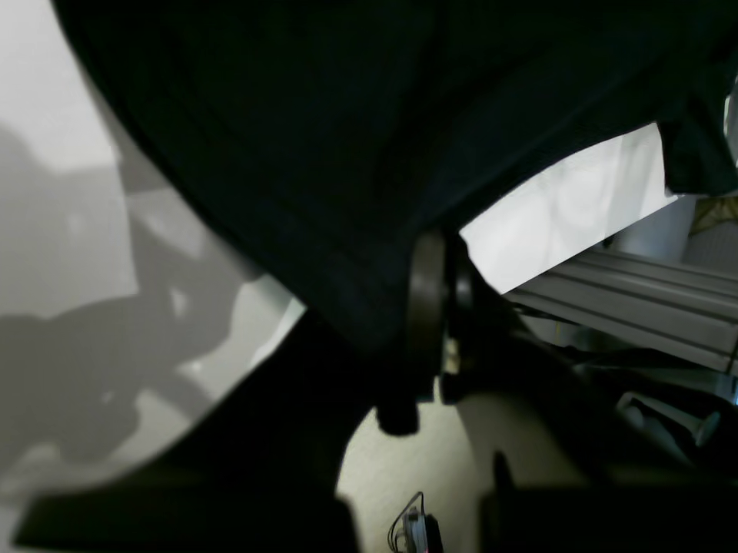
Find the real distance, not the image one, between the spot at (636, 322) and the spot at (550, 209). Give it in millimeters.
151 mm
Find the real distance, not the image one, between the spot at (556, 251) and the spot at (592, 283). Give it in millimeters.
89 mm
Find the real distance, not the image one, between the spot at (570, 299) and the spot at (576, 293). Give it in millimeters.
8 mm
